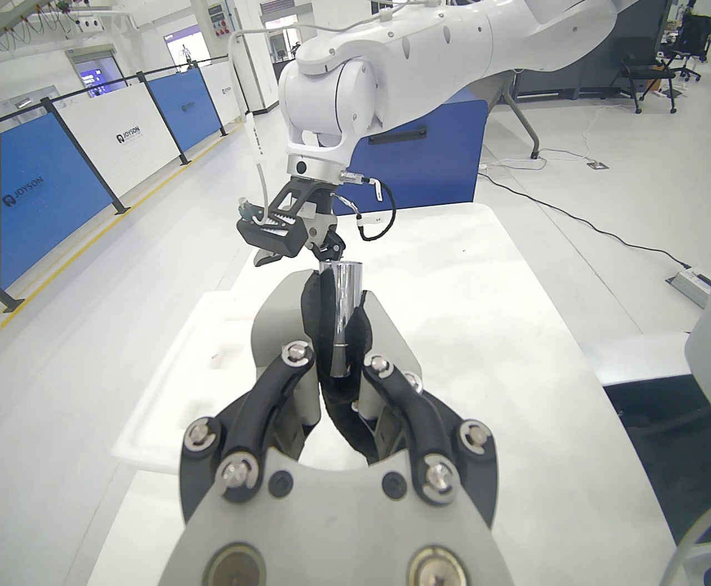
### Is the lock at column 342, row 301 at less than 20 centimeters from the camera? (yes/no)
yes

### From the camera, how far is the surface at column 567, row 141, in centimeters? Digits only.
228.1

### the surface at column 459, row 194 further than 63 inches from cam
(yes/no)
no

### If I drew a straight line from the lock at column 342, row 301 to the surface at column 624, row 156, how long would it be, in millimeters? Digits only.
3172

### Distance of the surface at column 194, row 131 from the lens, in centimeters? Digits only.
396.4

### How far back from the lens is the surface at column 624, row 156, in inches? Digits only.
76.6

